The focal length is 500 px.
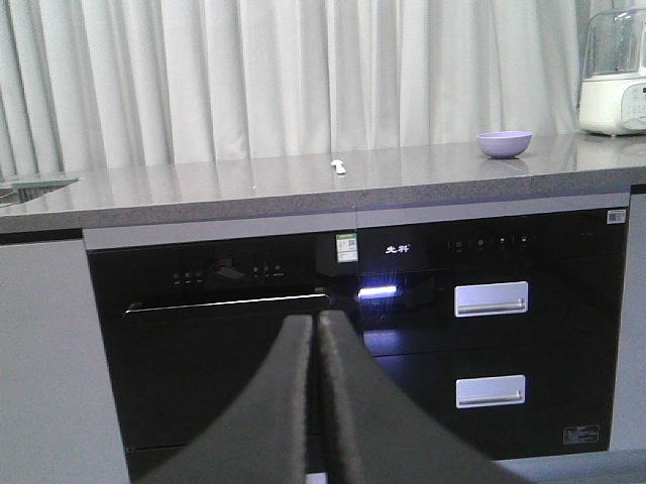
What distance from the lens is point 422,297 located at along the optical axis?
42.96 inches

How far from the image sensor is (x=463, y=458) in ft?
0.208

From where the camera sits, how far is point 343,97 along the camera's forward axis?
1.632 meters

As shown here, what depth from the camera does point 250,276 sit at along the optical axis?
1.067 m

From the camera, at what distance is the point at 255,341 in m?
1.091

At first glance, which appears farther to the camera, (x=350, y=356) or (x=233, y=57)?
(x=233, y=57)

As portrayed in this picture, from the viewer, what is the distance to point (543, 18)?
1.575m

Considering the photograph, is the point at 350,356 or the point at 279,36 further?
the point at 279,36

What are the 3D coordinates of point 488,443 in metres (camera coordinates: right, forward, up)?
(0.430, 1.228, -0.545)

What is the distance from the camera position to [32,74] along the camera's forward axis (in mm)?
1594

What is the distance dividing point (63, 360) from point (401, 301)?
0.763m

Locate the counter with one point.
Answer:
(202, 189)

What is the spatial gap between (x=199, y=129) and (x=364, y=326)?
3.011 feet

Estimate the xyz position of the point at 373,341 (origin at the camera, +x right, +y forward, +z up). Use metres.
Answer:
(0.140, 1.127, -0.274)

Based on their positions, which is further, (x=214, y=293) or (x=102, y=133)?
(x=102, y=133)

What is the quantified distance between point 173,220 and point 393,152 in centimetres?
79.2

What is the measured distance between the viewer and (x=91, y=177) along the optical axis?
1.494 meters

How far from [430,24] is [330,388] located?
167.0cm
